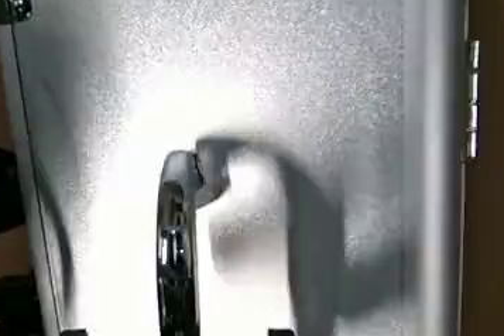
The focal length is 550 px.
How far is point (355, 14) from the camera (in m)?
0.147
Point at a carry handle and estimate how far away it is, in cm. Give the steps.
Position in the image: (175, 257)
Edge pixels: (159, 324), (199, 323)
Apparent size = √((199 − 159)² + (324 − 323)²) = 40 px
Real size ≈ 1.1 cm
Distance from the camera = focal length × real size ÷ apparent size = 550 × 1.1 ÷ 40 = 15.1 cm
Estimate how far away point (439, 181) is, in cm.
15.1
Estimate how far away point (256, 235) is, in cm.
17.6
